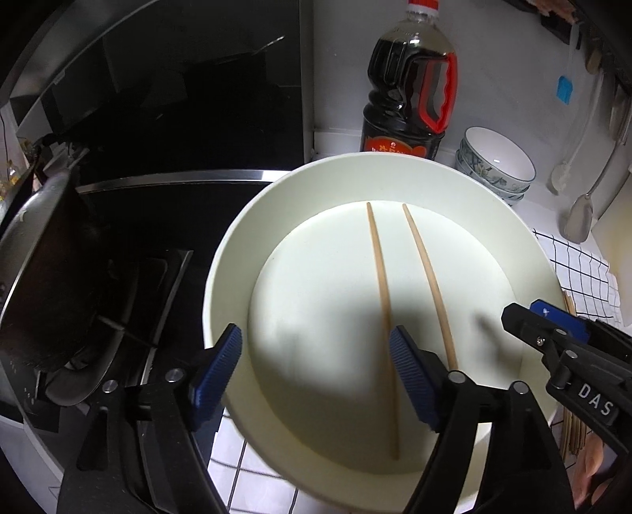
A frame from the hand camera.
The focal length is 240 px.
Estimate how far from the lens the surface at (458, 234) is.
0.233m

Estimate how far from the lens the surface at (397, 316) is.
0.186m

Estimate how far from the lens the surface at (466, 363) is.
0.160m

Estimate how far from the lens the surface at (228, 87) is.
0.214m

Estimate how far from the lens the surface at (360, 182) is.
0.235m

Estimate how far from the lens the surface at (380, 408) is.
0.147m

